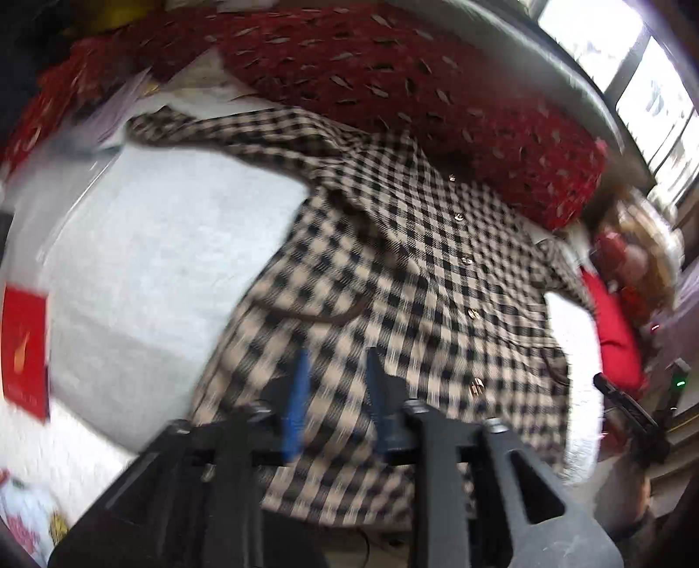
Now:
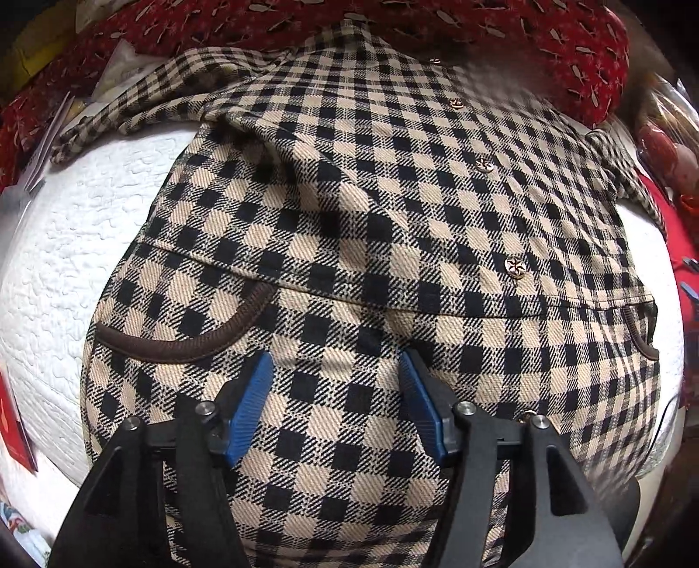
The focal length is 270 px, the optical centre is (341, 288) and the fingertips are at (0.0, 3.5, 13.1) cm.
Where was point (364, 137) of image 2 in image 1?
[411, 232]
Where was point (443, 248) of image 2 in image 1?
[443, 299]
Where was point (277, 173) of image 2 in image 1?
[371, 240]
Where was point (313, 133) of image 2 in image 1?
[388, 222]
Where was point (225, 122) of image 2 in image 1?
[340, 196]
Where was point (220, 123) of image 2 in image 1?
[334, 193]
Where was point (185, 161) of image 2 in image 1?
[314, 212]
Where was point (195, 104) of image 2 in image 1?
[309, 165]
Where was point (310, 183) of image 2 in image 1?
[394, 254]
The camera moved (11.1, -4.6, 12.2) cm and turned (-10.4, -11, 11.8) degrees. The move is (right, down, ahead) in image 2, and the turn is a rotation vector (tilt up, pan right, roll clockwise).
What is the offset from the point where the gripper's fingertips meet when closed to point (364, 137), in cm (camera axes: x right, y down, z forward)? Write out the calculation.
Match in image 1: (411, 232)
Lens distortion: noticeable, but triangulation still works here
Without the rotation = (411, 232) rotated by (10.4, 11, -11.8) degrees = (456, 151)
Parallax in x = 456 - 364 = 92 px
Pixels from centre = 456 - 341 = 115 px
Depth = (focal length · move right - pixels from centre · move ahead) / parallax = (270 · 11.1 - 115 · 12.2) / 92 = (2997 - 1403) / 92 = 1594 / 92 = 17.3 cm
Right of the camera ≈ 1.7 cm
Down from the camera ≈ -10.9 cm
Offset = (right, down, depth) - fingertips = (1.7, -10.9, 17.3) - (0.0, 3.5, 13.1) = (1.7, -14.4, 4.2) cm
Is that point where the fingertips would close? no
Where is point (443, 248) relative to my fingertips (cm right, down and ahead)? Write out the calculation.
Match in image 1: (443, 299)
Lens distortion: too large to triangulate
Depth ≈ 14.2 cm
Right of the camera ≈ 5.7 cm
Down from the camera ≈ -2.2 cm
Offset = (right, down, depth) - fingertips = (5.7, -2.2, 14.2) - (0.0, 3.5, 13.1) = (5.7, -5.7, 1.1) cm
Is that point where the fingertips would close? no
